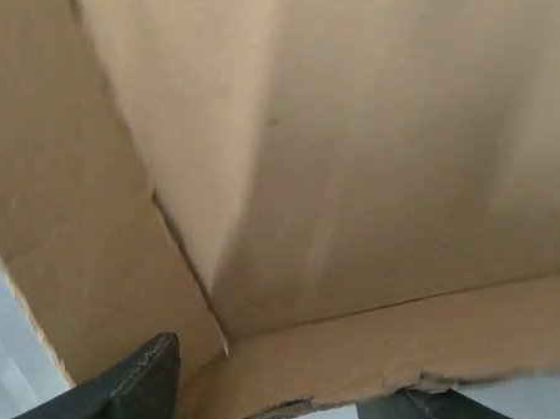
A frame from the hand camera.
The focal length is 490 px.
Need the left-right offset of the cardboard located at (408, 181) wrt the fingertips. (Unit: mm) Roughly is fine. Measured sideways from the fingers, the position of the cardboard located at (408, 181) is 41 mm right.
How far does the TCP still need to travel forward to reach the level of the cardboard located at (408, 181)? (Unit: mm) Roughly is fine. Only counting the approach direction, the cardboard located at (408, 181) is forward of the fingertip plane by 26 mm.
